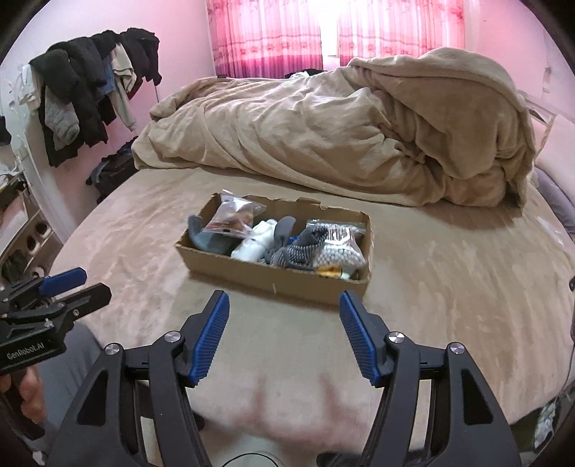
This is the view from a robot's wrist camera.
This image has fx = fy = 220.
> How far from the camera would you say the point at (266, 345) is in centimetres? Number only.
24.8
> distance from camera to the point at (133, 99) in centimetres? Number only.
125.8
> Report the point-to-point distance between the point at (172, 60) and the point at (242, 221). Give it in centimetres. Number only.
248.5
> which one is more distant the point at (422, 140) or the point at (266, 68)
point at (266, 68)
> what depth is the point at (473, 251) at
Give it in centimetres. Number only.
32.1
